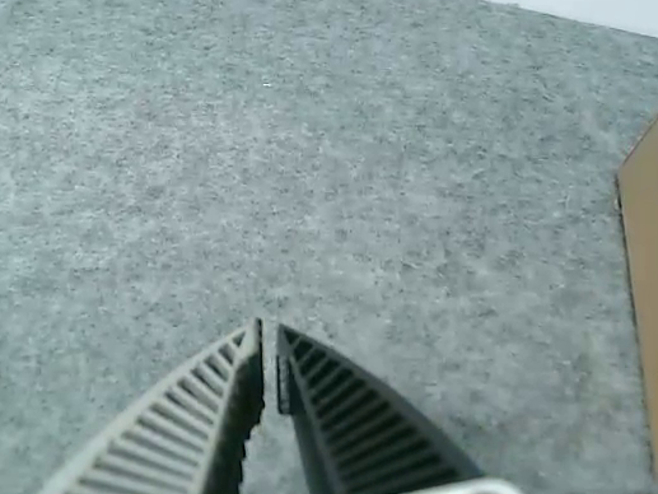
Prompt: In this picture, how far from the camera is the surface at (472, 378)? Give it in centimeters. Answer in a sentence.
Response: The estimated depth of the surface at (472, 378) from the camera is 23.5 cm.

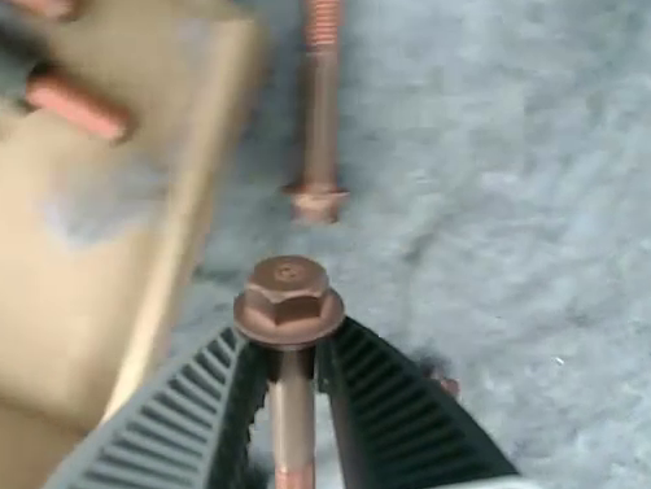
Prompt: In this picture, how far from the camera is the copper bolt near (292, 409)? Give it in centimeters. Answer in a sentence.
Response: The estimated depth of the copper bolt near (292, 409) from the camera is 12.1 cm.

